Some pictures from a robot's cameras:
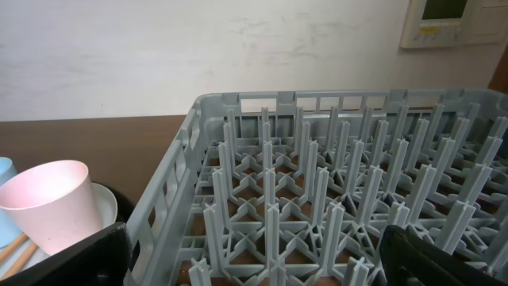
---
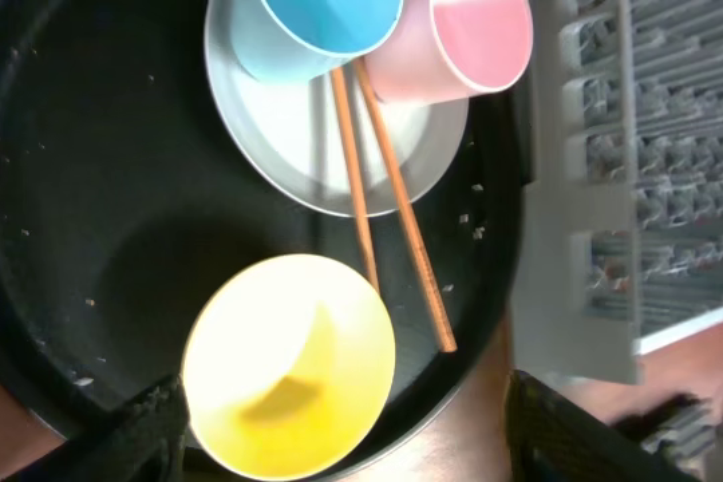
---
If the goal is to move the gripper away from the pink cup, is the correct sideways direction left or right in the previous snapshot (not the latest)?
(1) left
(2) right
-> 2
